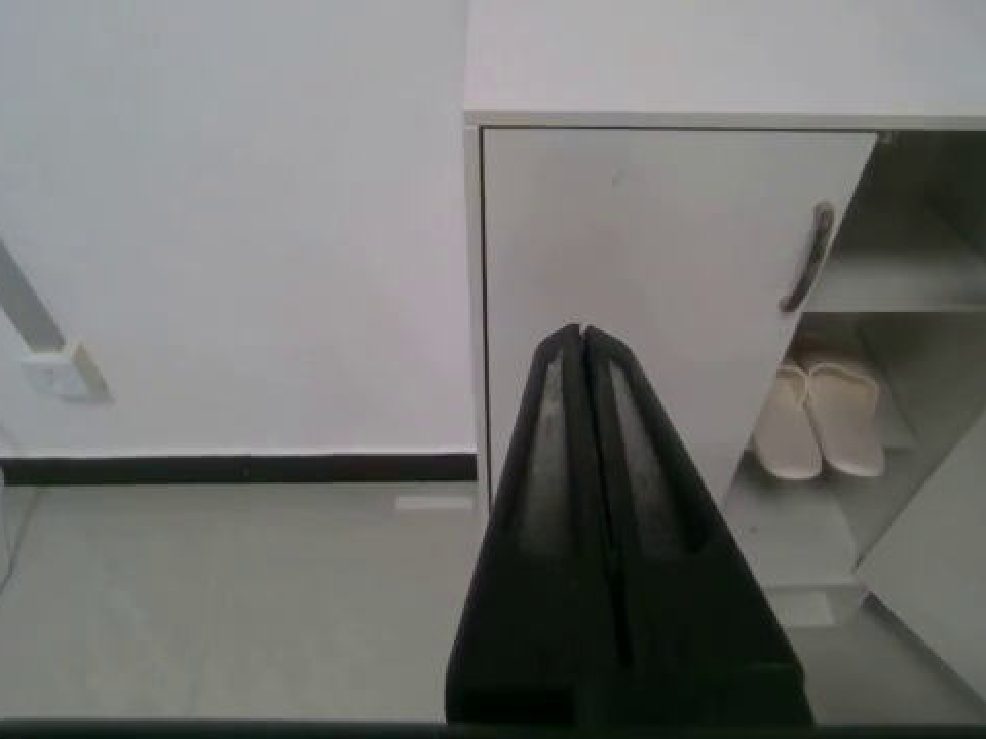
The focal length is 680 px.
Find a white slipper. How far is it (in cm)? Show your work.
Location: (843, 397)
Edge pixels: (809, 418), (874, 410)
Span in pixels = √((874 − 809)² + (418 − 410)²) = 65 px
Actual span ≈ 9.0 cm
Depth = focal length × actual span / span in pixels = 680 × 9.0 / 65 = 94.2 cm
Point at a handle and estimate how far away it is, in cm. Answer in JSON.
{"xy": [824, 214], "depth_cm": 50.7}
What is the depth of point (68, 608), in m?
1.101
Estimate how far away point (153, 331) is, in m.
1.001
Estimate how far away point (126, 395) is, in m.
1.096
